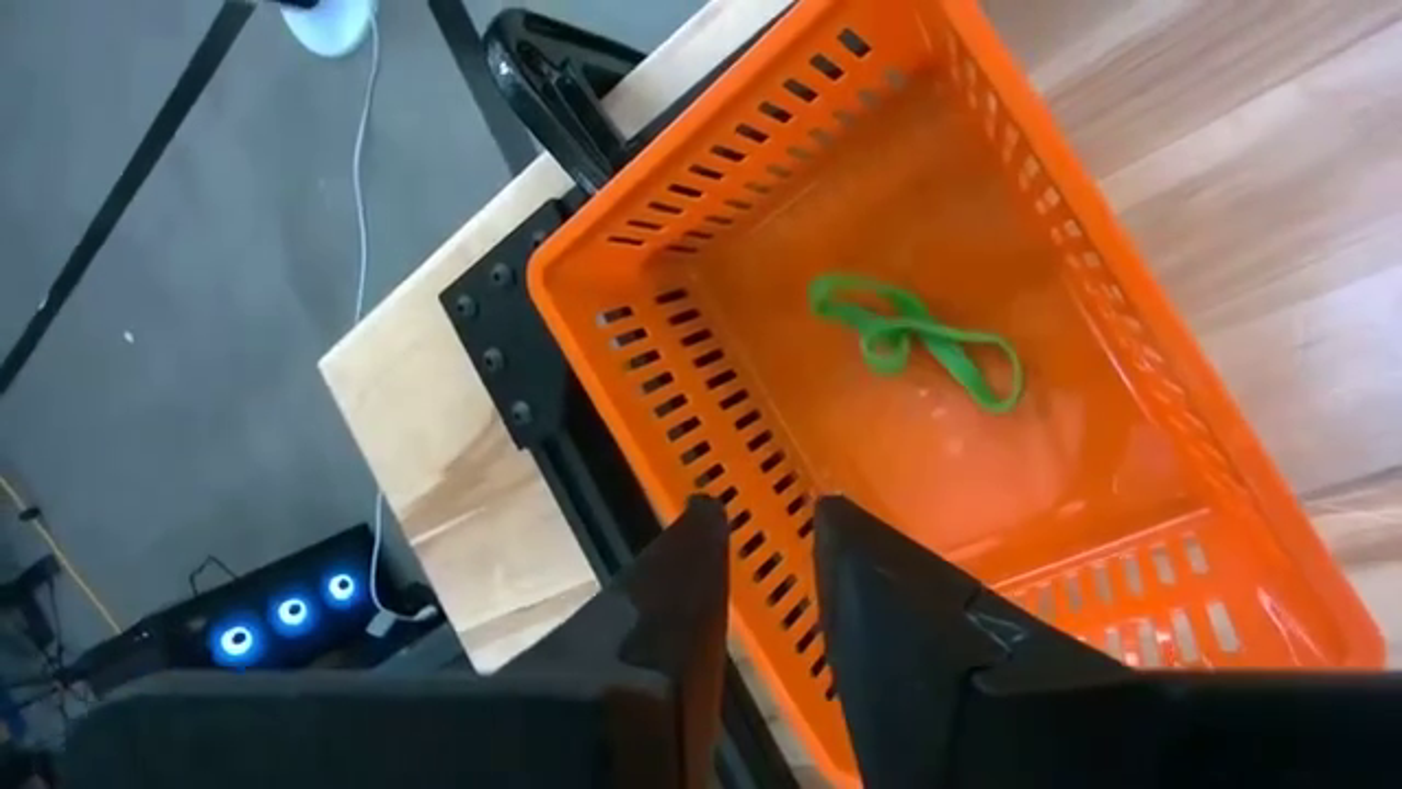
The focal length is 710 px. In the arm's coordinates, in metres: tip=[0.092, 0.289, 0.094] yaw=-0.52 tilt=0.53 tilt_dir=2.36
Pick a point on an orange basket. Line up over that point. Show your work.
Orange basket: pixel (724, 375)
Spot straight below the gripper: (924, 403)
Offset right in the image: about -0.056 m
Offset up in the image: about 0.005 m
Image right, in the arm's axes = (cos(yaw), sin(yaw)) = (cos(-0.52), sin(-0.52)) = (0.868, -0.497)
Image up, in the arm's axes = (-sin(yaw), cos(yaw)) = (0.497, 0.868)
Move = offset right * image right + offset up * image up = -0.056 * (0.868, -0.497) + 0.005 * (0.497, 0.868) = (-0.046, 0.032) m
New position = tip + move = (0.092, 0.289) + (-0.046, 0.032) = (0.046, 0.321) m
Distance to move = sqrt((-0.046)^2 + 0.032^2) = 0.056 m
Already lined up (within 0.02 m)? 0.056 >= 0.02, so no
